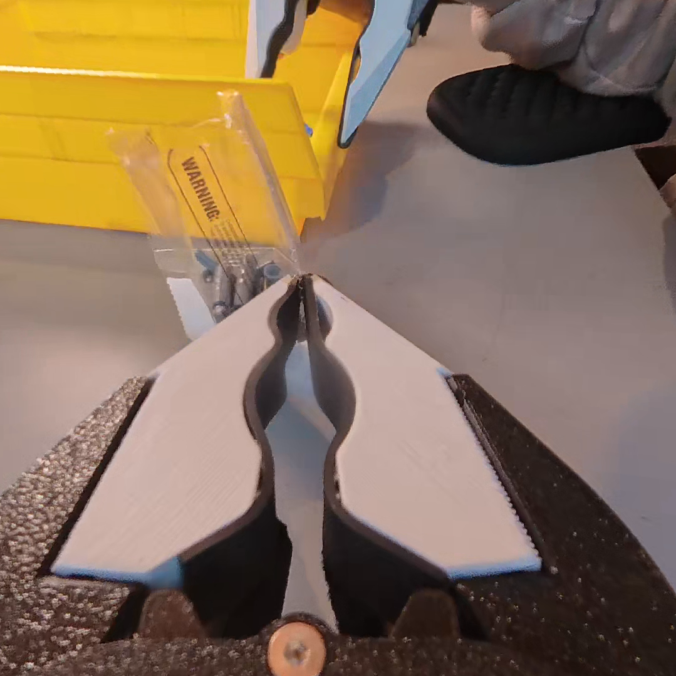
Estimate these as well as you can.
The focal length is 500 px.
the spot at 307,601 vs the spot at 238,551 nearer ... the spot at 238,551
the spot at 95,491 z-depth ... 7.2 cm
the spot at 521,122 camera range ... 37.5 cm
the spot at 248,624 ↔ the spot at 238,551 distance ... 12.3 cm
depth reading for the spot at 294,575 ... 18.1 cm
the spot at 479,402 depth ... 9.3 cm
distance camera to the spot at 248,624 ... 16.9 cm
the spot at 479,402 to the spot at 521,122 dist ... 34.6 cm
